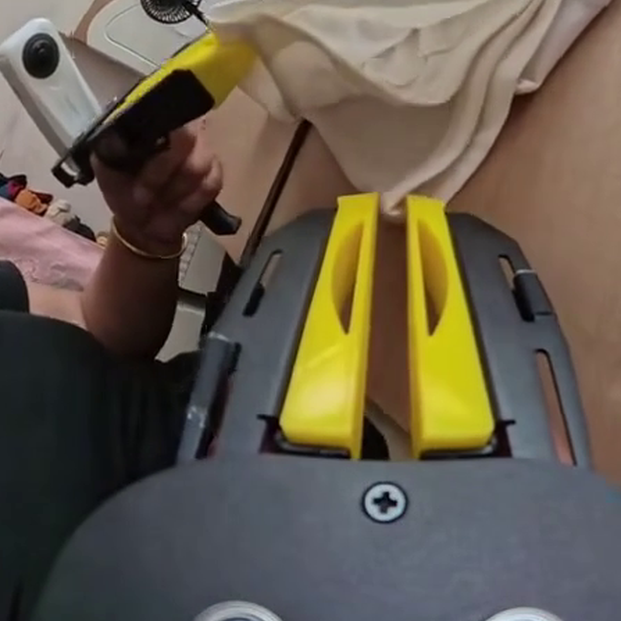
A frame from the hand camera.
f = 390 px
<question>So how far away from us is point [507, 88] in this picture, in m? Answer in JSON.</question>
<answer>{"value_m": 0.179}</answer>
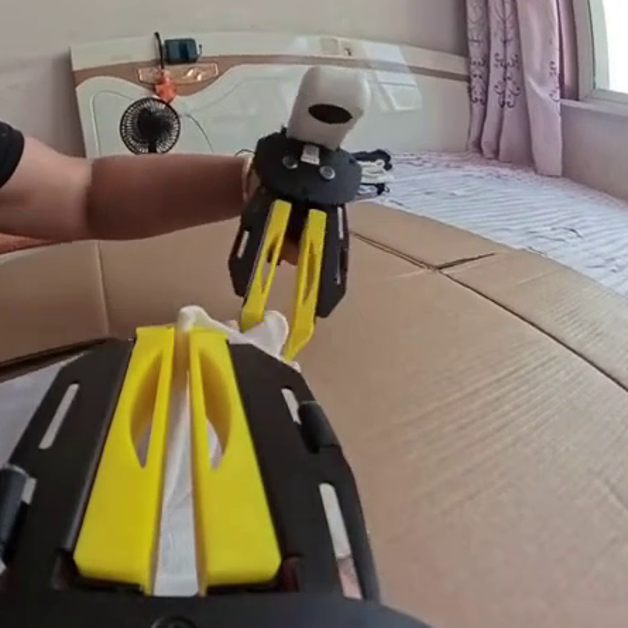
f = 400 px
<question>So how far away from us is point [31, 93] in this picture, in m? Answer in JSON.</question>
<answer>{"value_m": 1.407}</answer>
